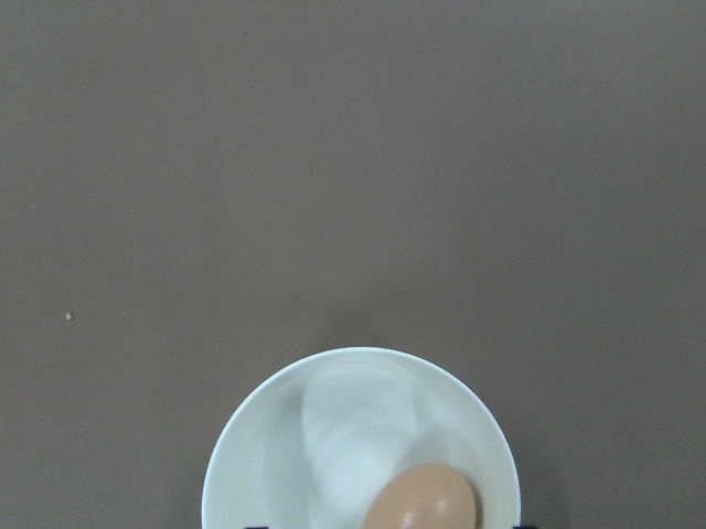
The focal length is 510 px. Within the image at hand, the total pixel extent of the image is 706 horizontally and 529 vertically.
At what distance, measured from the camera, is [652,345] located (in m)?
0.249

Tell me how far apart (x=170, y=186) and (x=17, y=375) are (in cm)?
11.0

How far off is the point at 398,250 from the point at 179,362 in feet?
0.375

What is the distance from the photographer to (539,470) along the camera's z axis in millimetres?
243

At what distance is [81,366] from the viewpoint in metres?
0.233

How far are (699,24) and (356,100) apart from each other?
0.595 feet

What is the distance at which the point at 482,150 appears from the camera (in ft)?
0.819

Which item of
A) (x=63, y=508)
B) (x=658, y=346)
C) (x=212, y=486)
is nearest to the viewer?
(x=212, y=486)

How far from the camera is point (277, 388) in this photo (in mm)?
213

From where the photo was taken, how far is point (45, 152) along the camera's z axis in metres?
0.237

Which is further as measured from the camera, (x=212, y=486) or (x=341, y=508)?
(x=341, y=508)

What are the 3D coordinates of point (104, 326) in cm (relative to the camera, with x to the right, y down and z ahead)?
(-11.4, 2.7, 23.5)

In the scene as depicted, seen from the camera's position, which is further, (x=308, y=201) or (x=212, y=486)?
(x=308, y=201)

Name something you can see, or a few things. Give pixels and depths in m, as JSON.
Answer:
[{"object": "egg", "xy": [423, 500], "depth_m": 0.211}, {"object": "bowl", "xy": [331, 441], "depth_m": 0.235}]

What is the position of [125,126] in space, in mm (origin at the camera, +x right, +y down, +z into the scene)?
(-107, -66, 240)

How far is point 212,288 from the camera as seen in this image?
0.239 meters

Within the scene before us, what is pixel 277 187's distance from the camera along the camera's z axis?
243mm

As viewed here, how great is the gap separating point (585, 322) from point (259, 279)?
15.7cm
